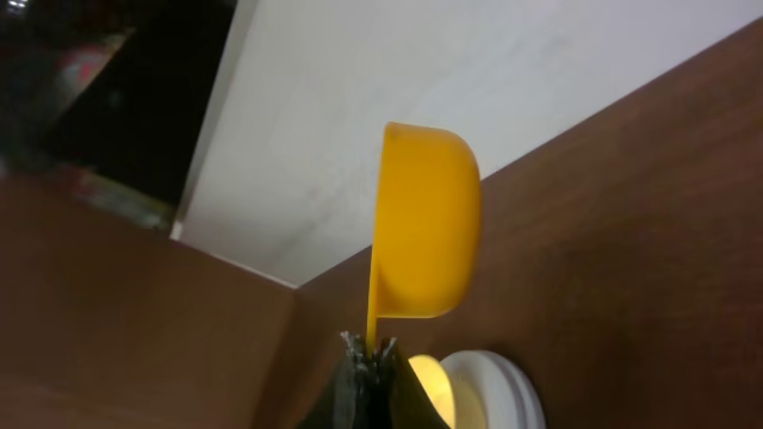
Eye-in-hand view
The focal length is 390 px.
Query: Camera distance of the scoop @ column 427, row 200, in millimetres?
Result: Roughly 100 millimetres
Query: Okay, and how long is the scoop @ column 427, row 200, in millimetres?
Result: Roughly 55 millimetres
